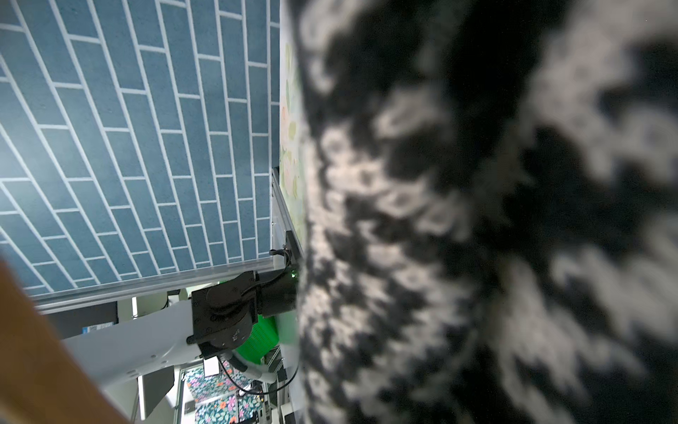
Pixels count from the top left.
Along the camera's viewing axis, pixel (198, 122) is 0.465 m out.
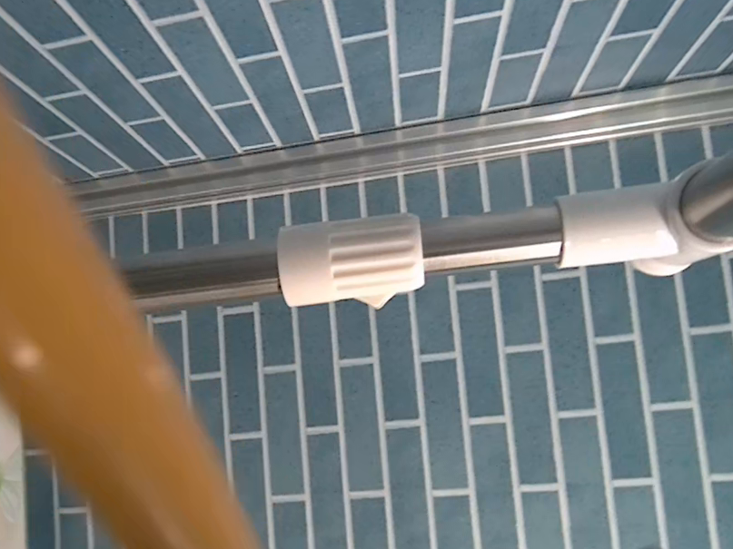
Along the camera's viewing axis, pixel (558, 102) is 0.611 m out.
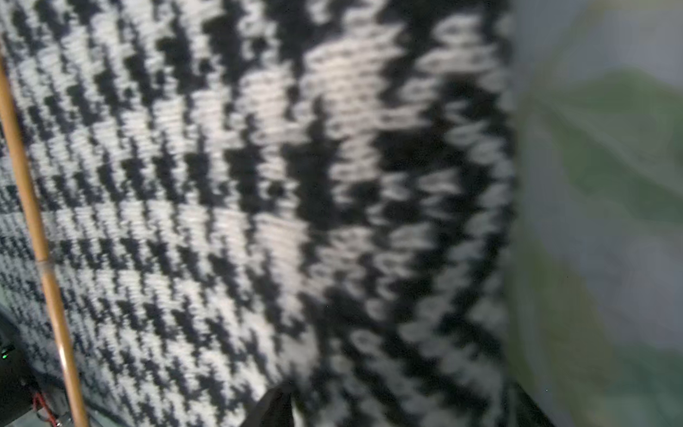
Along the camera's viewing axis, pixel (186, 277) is 0.129 m out.
